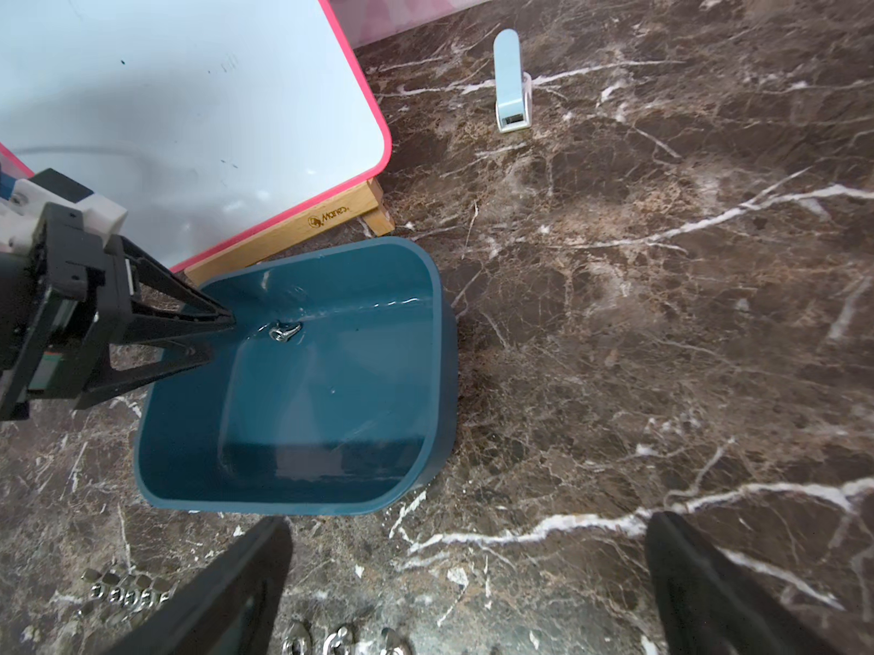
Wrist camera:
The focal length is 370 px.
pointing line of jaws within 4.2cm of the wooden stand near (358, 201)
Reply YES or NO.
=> NO
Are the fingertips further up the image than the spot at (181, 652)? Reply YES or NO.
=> YES.
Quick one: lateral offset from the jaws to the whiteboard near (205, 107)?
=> 19.0cm left, more or less.
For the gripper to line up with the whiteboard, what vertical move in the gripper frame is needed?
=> I'd say 10.3cm up.
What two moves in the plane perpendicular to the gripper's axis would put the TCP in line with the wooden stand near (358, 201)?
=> Shift 8.5cm left and 4.2cm up.
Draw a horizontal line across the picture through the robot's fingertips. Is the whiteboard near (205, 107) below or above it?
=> The whiteboard near (205, 107) appears above the robot's fingertips in the picture.
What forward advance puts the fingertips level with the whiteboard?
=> Estimated 24.3cm.
